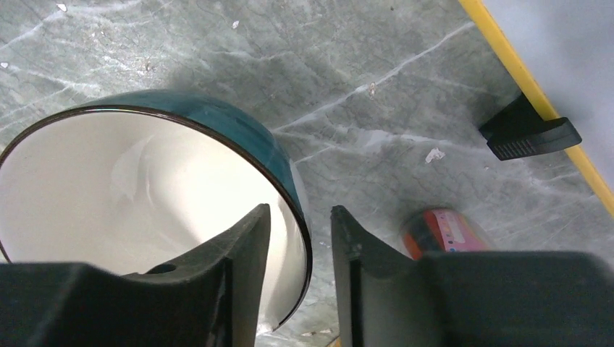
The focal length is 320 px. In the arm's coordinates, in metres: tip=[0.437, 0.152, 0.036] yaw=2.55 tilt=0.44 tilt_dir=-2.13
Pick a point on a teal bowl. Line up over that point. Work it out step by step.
Teal bowl: at (145, 187)
Where the gripper would land: (300, 211)
Offset right in the picture ≈ -0.083 m
Offset up in the picture ≈ 0.003 m
Picture right, in the arm's axes = (cos(yaw), sin(yaw)) = (cos(2.55), sin(2.55)) = (-0.830, 0.558)
Picture up, in the arm's axes = (-sin(yaw), cos(yaw)) = (-0.558, -0.830)
Move = offset right × picture right + offset up × picture up = -0.083 × (-0.830, 0.558) + 0.003 × (-0.558, -0.830) = (0.067, -0.049) m
New position = tip + move = (0.437, 0.152) + (0.067, -0.049) = (0.504, 0.103) m
Length of the move = √(0.067² + (-0.049)²) = 0.083 m
Lined up before moving (within 0.02 m)? 0.083 ≥ 0.02, so no
